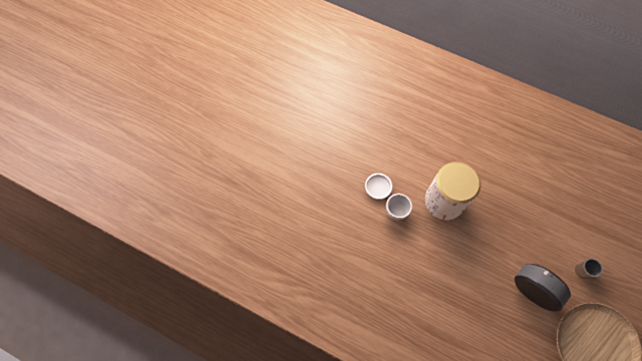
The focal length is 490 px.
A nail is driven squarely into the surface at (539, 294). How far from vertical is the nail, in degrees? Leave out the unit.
89
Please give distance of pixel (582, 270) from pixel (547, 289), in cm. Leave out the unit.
11.4
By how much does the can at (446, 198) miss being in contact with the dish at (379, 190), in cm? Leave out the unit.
6.4
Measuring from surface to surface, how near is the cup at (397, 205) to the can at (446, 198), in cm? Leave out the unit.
3.3
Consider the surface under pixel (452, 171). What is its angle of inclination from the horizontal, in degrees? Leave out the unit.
0
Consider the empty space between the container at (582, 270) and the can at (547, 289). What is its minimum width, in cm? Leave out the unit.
5.7
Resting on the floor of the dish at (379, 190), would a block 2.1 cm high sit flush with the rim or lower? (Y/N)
N
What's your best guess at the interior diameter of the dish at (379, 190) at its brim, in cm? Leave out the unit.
4.5
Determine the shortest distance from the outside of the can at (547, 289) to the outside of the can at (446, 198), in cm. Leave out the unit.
13.5
